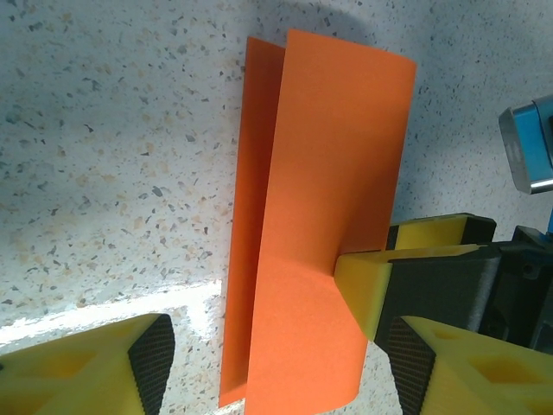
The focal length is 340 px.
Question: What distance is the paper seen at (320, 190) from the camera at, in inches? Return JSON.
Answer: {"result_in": 6.4}

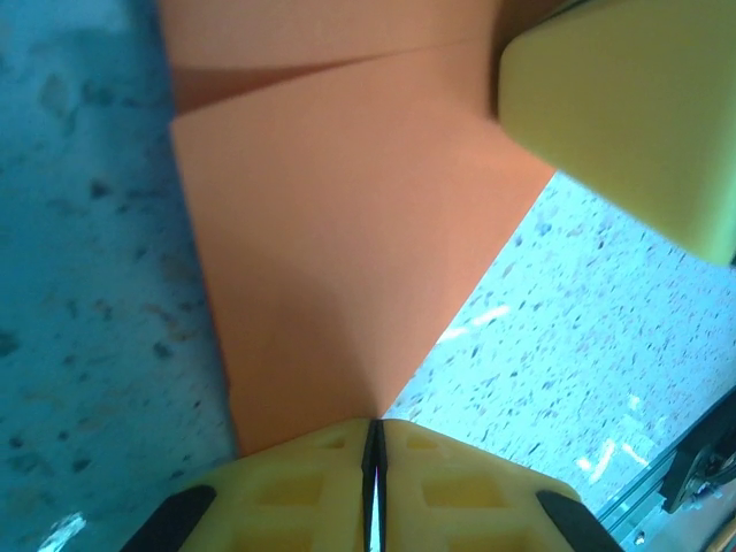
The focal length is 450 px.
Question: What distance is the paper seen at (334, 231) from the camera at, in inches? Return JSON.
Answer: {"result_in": 2.7}

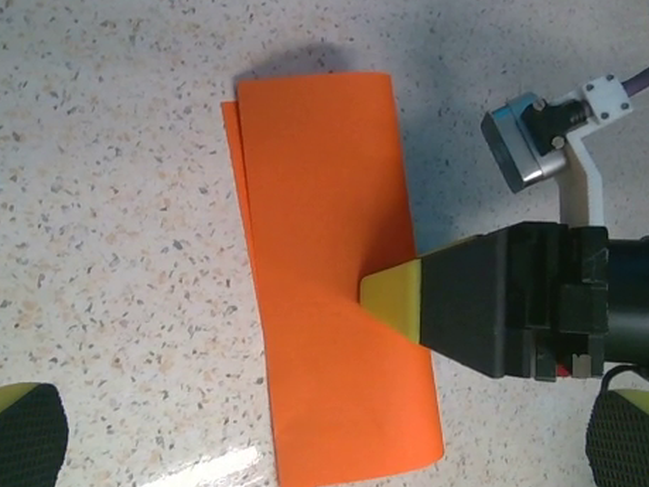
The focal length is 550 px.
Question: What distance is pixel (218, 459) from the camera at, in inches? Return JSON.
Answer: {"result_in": 9.6}

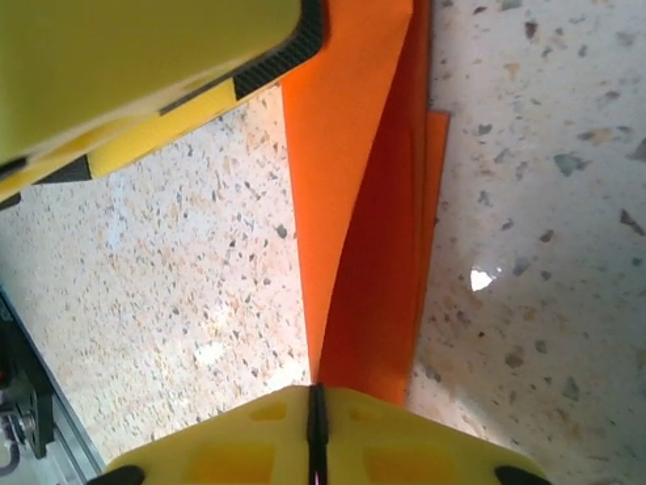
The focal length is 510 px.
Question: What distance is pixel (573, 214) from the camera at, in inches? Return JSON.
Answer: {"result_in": 3.1}

